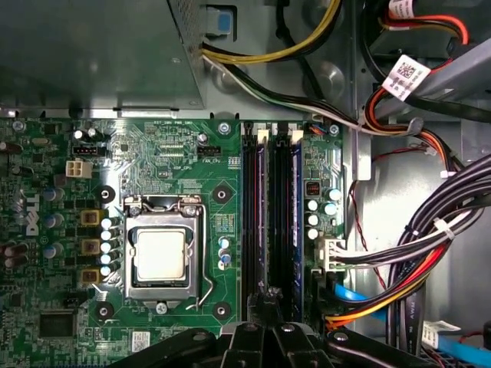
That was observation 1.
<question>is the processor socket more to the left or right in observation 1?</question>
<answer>left</answer>
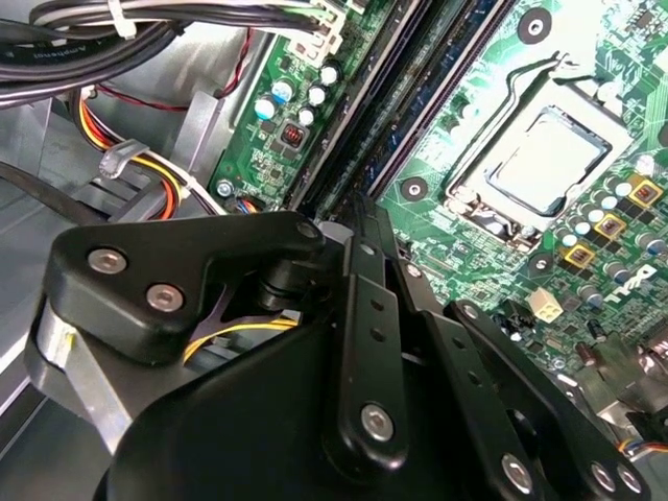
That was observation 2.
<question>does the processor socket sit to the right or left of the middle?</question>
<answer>right</answer>
